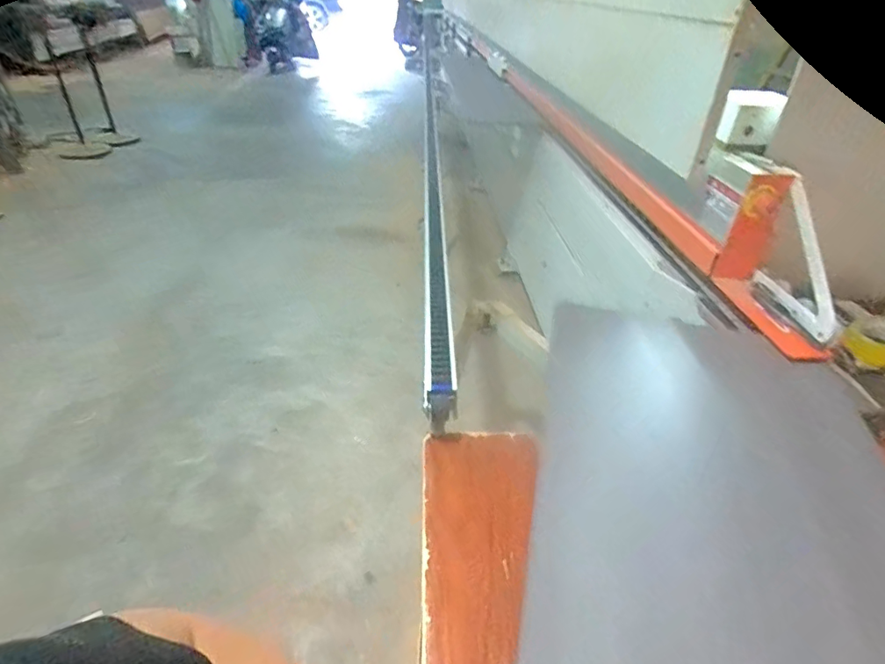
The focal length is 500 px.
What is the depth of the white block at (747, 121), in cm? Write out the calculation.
Endpoints: (716, 139), (787, 96)
Actual size ≈ 15.6 cm
Size in pixels = √((787 - 716)² + (139 - 96)²) = 83 px
Depth = focal length × actual size / size in pixels = 500 × 15.6 / 83 = 94.0 cm
